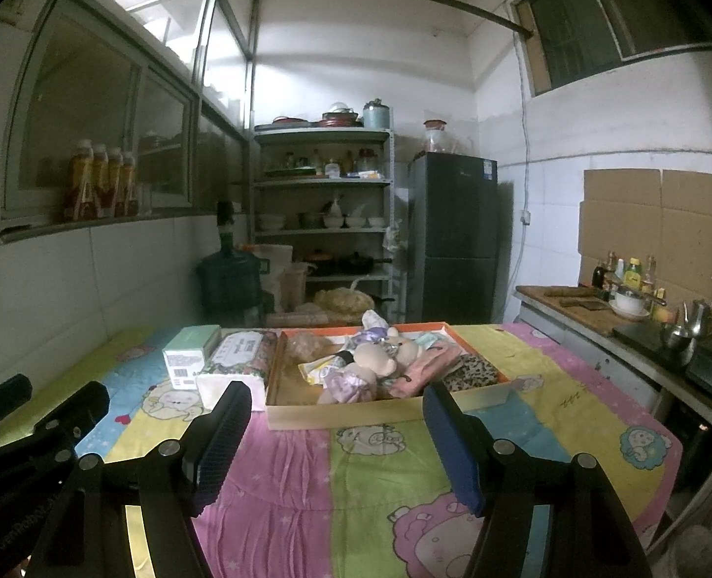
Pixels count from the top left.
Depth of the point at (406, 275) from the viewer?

It's roughly 2.396 m from the lens.

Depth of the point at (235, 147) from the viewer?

It's roughly 1.939 m from the lens.

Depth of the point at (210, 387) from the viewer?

It's roughly 0.313 m from the lens.

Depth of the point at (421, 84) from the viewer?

It's roughly 2.220 m from the lens.

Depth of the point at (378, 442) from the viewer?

It's roughly 0.286 m from the lens.

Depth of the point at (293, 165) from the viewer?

It's roughly 2.203 m from the lens.

